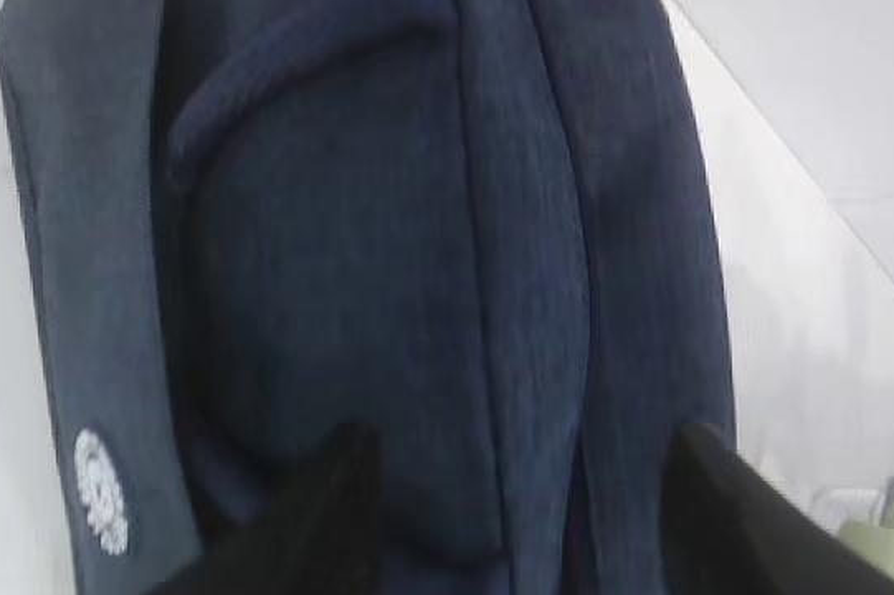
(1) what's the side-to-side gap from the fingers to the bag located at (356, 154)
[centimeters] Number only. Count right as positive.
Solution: -3.2
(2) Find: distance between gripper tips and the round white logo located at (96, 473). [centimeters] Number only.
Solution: 15.1
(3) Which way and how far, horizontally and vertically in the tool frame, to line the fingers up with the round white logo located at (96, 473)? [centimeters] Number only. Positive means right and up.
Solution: -11.3, -5.8
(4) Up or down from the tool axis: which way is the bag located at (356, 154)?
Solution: up
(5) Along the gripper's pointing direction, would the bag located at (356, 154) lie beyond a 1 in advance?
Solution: Yes.
